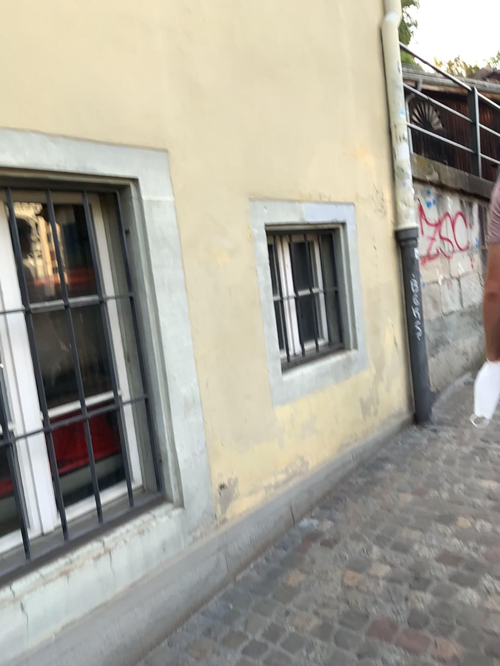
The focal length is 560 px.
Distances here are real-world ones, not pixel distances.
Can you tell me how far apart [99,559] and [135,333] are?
0.86 meters

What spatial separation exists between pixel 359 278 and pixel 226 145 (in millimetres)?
1339

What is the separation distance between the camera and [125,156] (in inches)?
82.8

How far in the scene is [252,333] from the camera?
8.71ft

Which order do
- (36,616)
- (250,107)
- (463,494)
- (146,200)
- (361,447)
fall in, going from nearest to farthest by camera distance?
(36,616), (146,200), (250,107), (463,494), (361,447)

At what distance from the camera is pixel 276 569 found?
250cm

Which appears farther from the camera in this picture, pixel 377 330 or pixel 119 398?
pixel 377 330

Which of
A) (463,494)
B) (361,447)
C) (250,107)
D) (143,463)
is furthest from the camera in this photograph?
(361,447)

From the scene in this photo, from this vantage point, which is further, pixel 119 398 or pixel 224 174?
pixel 224 174

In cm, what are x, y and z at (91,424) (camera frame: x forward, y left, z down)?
(244, 70, 41)

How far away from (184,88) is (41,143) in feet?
2.54

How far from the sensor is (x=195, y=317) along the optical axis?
7.82 feet

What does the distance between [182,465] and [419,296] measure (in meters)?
2.35

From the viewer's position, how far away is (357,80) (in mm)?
3473

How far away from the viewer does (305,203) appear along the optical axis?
9.92 feet

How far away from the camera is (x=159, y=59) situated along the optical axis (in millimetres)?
2246

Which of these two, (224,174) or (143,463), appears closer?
(143,463)

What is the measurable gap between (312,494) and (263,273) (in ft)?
4.01

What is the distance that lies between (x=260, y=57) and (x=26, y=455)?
2.14 m

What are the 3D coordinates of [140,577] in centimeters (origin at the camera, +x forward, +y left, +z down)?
(211, 42, 93)

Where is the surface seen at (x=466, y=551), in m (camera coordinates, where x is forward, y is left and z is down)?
(2.42, -0.93, 0.96)

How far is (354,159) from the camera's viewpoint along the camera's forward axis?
3.45 meters

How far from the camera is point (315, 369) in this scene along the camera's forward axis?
3115 millimetres
